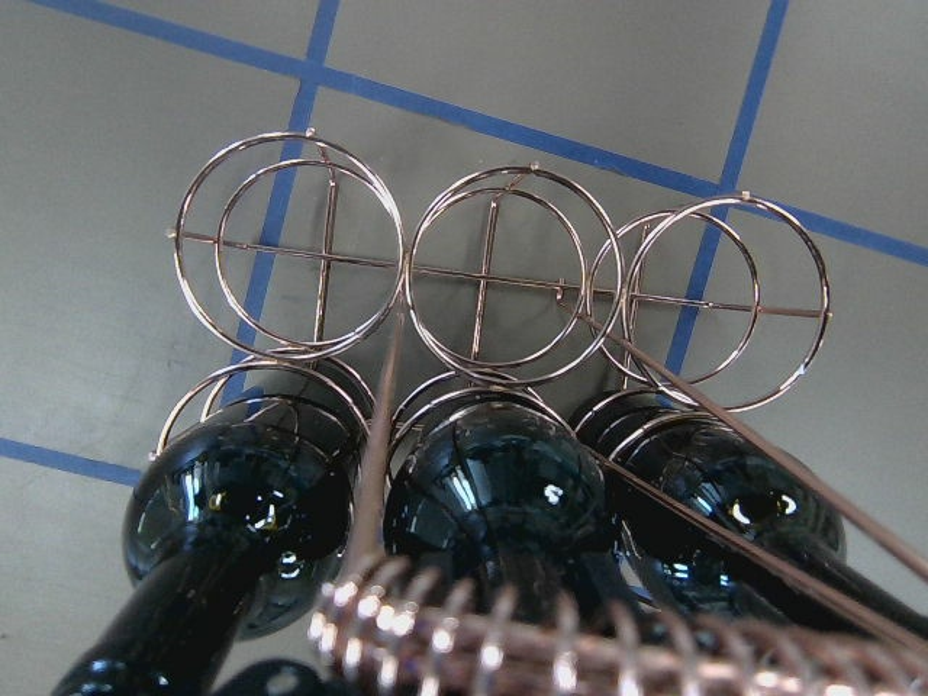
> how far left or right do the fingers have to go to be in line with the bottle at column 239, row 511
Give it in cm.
left by 7.9 centimetres
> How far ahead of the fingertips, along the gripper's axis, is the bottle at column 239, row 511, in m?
0.039 metres
